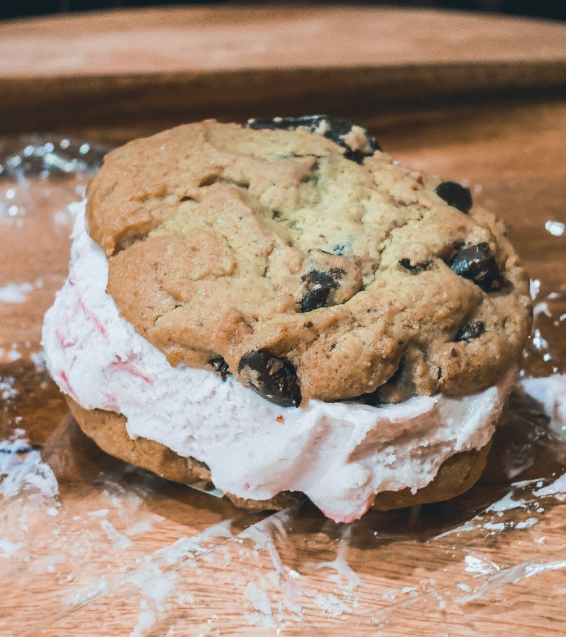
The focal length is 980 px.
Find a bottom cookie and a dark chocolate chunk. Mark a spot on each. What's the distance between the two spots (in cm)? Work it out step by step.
Bottom cookie: at (198, 473), depth ≈ 16.2 cm
Dark chocolate chunk: at (313, 124), depth ≈ 18.8 cm
Offset across the image ≈ 6.6 cm
Depth offset = 18.8 − 16.2 = 2.6 cm
Straight-line distance = √(offset across the image² + depth offset²) = √(6.6² + 2.6²) = 7.1 cm
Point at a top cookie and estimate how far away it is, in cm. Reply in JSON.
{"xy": [306, 264], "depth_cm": 15.6}
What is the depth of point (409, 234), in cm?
16.4
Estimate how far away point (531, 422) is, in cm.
18.5
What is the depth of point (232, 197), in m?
0.164
